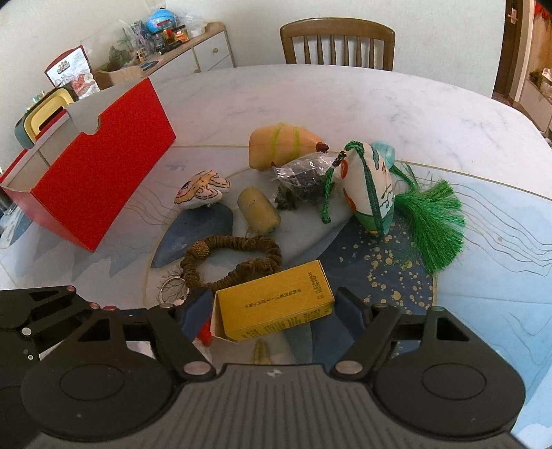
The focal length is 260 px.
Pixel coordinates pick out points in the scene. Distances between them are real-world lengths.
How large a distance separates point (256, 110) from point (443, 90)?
0.339m

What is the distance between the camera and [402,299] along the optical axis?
0.167 metres

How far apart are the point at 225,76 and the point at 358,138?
361 millimetres

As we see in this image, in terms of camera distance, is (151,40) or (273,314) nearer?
(273,314)

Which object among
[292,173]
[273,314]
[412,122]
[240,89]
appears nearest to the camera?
[273,314]

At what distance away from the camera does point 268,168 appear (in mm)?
245

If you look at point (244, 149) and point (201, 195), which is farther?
point (244, 149)

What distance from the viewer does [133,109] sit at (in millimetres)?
257

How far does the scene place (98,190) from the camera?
23.7cm

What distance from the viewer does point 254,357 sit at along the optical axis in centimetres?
16.2

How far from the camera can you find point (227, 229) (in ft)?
0.753

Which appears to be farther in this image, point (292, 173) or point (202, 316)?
point (292, 173)

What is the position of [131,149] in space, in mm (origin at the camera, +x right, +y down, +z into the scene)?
(-175, -100, 272)

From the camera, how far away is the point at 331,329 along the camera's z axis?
16.5 cm

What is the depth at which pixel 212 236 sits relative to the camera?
0.711 feet

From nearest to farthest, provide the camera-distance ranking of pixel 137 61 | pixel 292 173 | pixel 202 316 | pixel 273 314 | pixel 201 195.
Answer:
pixel 202 316
pixel 273 314
pixel 292 173
pixel 201 195
pixel 137 61

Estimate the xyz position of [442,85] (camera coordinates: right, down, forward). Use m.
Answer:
(0.318, -0.273, 0.352)

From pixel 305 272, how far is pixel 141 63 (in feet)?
3.363

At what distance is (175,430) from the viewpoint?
35 millimetres

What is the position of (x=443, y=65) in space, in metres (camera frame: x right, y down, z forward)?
(0.735, -0.714, 0.765)

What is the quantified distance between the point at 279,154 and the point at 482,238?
8.12 inches

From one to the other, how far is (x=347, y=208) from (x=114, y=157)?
0.853ft
